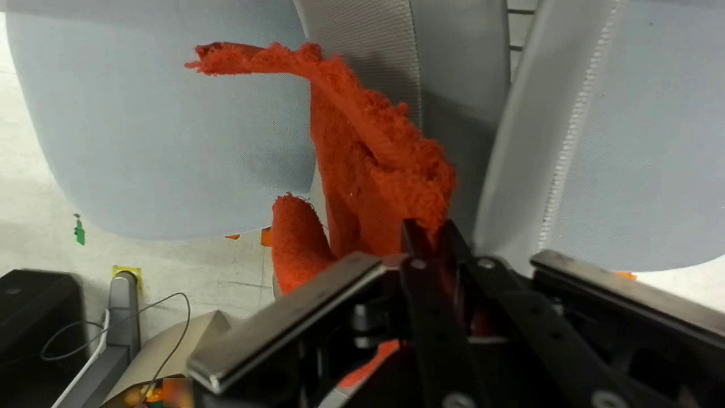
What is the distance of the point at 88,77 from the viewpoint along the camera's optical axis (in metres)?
0.63

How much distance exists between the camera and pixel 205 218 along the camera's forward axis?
696 millimetres

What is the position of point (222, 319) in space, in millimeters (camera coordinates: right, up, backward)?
(-430, -360, -1291)

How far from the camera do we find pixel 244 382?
0.264 ft

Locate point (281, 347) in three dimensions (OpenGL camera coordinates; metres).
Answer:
(-0.017, -0.031, -0.088)

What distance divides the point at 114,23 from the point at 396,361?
2.267 ft

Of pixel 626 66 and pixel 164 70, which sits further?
pixel 164 70

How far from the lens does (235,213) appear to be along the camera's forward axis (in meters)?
0.69

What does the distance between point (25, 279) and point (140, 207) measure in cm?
81.1

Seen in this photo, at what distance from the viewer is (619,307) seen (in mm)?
108

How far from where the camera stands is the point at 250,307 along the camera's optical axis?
4.205ft

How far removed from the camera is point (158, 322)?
1296mm

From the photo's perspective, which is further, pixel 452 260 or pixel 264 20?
pixel 264 20

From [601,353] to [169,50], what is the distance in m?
0.67

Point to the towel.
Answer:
(391, 198)

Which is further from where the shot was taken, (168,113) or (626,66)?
(168,113)

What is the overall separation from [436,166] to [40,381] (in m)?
1.33

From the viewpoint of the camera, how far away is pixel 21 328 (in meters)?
1.03
